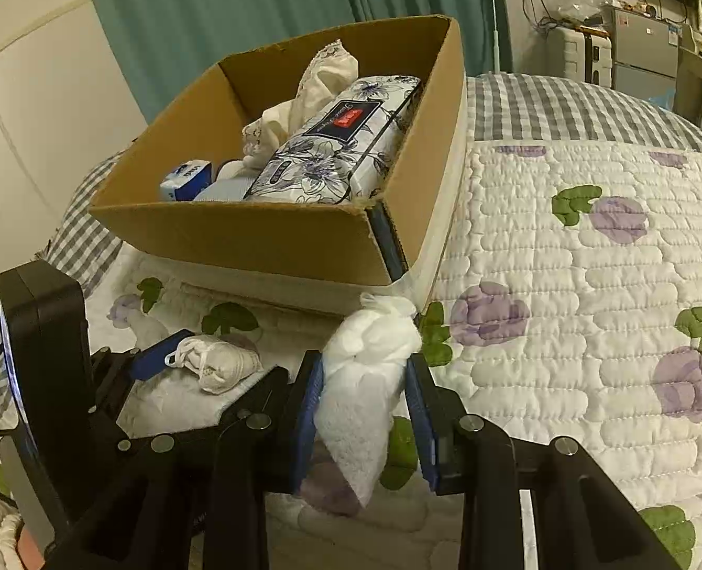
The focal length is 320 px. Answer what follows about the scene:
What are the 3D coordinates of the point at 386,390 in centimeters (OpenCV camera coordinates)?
(1.2, 3.5, 10.3)

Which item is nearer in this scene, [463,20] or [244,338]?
[244,338]

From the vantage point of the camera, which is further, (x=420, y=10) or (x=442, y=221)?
(x=420, y=10)

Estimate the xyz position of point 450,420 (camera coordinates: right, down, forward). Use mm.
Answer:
(26, 36, 77)

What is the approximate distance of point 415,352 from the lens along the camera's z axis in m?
0.117

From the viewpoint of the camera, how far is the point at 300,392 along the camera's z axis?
0.089 meters

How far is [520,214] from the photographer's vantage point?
0.602 ft

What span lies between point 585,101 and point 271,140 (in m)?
0.309

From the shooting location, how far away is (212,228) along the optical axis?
0.122m

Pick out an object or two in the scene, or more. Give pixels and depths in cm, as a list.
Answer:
- cloth [365,371]: 10.7 cm

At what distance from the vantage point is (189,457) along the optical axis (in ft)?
0.212

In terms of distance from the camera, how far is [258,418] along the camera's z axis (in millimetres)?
76

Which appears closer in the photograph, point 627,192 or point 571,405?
point 571,405

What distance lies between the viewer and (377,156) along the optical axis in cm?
13.6

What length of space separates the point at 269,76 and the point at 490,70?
191.0 centimetres

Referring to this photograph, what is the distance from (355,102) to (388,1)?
6.651 ft

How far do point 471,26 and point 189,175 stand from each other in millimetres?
2010

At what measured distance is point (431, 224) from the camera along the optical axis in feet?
0.451
